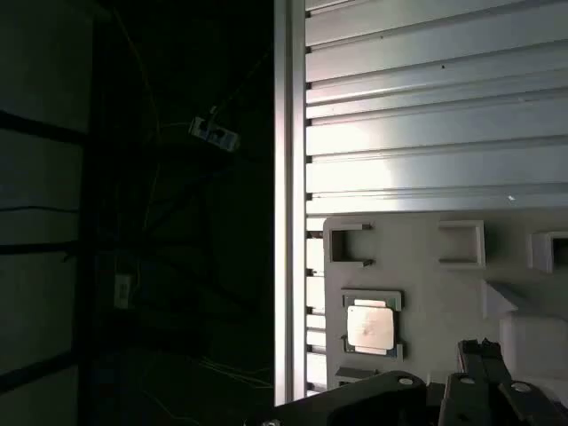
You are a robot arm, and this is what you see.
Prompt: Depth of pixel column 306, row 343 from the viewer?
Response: roughly 0.31 m

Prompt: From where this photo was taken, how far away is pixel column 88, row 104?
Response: roughly 1.45 m

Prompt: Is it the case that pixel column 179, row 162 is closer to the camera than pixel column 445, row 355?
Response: no

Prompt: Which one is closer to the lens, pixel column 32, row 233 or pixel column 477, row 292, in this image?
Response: pixel column 477, row 292

